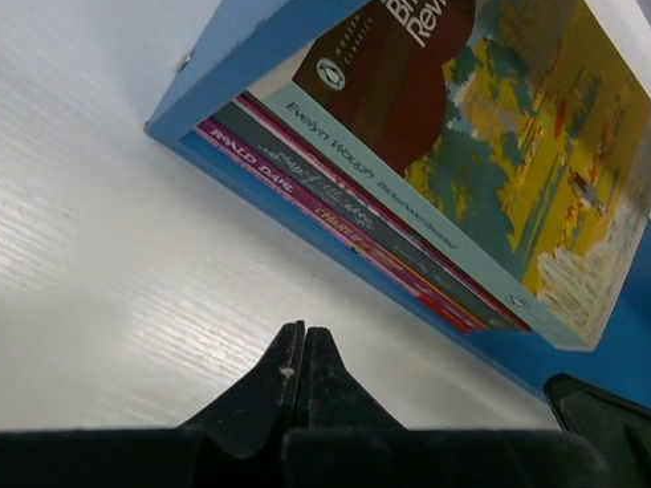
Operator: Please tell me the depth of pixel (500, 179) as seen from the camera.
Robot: 8.2 inches
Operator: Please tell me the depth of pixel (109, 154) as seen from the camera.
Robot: 8.5 inches
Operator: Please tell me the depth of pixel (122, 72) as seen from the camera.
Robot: 8.8 inches
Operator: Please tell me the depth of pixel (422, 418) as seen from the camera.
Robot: 11.9 inches
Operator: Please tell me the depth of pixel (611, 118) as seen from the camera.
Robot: 9.8 inches
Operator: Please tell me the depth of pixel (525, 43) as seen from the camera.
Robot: 8.5 inches
